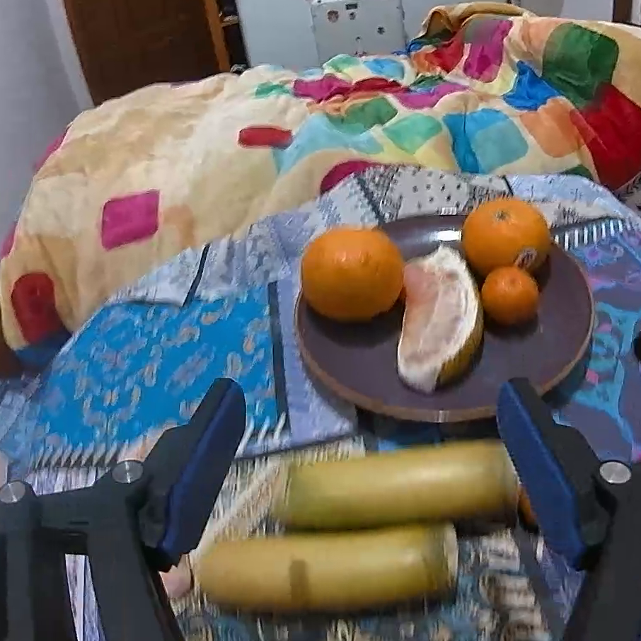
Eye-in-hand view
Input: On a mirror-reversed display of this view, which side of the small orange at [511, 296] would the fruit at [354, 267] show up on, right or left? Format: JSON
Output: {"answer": "right"}
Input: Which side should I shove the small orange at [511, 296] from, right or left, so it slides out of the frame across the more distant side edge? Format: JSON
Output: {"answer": "right"}
